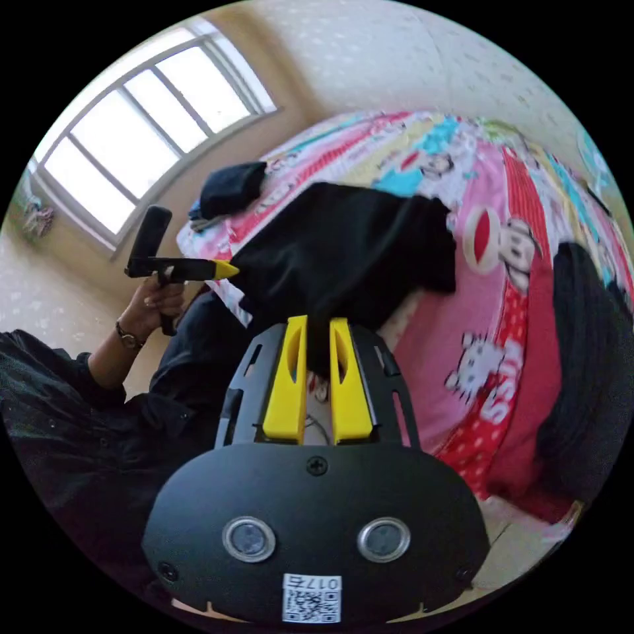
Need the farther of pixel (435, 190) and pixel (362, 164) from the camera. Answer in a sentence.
My answer is pixel (362, 164).
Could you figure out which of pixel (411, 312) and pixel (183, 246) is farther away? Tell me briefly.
Looks like pixel (183, 246).
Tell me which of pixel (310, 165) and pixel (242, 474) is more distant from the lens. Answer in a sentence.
It's pixel (310, 165).
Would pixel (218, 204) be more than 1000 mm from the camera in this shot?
no
